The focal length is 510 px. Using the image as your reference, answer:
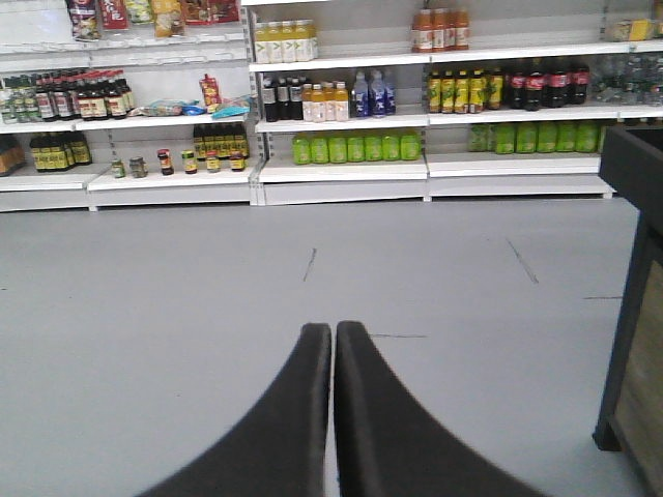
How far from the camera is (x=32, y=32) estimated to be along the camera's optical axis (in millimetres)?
2881

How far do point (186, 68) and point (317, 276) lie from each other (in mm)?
1617

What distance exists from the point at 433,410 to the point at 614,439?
420 millimetres

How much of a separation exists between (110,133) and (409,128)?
1777 mm

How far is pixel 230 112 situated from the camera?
266.1cm

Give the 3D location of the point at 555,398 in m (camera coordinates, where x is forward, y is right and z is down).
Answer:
(1.377, 0.607, 0.440)

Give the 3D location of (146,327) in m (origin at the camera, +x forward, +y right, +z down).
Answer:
(1.794, -0.630, 0.329)

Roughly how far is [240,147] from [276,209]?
46.6 cm

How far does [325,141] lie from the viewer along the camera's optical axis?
2.82 meters

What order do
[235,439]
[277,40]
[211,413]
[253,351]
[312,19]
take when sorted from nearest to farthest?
1. [235,439]
2. [211,413]
3. [253,351]
4. [277,40]
5. [312,19]

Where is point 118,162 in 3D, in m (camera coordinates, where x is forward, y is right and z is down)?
(2.905, -1.176, -0.401)

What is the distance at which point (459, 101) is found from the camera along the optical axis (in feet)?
8.56

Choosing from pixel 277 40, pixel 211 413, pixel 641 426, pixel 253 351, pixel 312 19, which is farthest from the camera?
pixel 312 19

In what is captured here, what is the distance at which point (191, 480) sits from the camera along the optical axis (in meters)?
0.06

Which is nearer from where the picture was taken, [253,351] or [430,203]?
[253,351]

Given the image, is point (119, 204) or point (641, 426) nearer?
point (641, 426)

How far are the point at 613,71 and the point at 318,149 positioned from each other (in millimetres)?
1588

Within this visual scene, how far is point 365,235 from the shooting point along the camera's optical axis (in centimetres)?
237.1

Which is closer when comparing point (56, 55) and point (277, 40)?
point (277, 40)

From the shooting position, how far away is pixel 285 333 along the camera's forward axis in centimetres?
171.5

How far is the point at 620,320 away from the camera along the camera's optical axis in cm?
111.6

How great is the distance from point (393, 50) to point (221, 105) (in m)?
0.99

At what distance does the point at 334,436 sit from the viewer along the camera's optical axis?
110 millimetres
